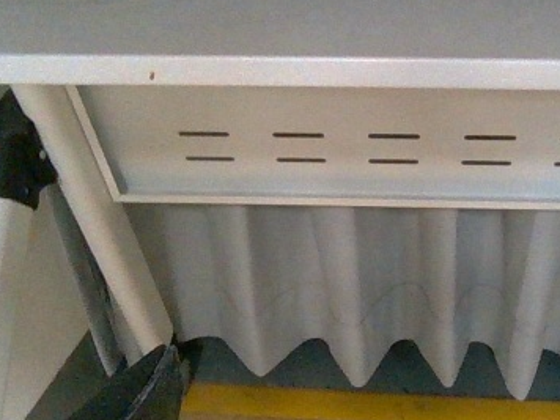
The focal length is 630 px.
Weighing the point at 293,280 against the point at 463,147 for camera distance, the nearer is the point at 463,147.
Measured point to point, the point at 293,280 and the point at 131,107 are 11.7 inches apart.
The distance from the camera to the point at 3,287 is 21.8 inches.
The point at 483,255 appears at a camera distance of 27.8 inches.
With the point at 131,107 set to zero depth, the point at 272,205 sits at 4.0 inches.
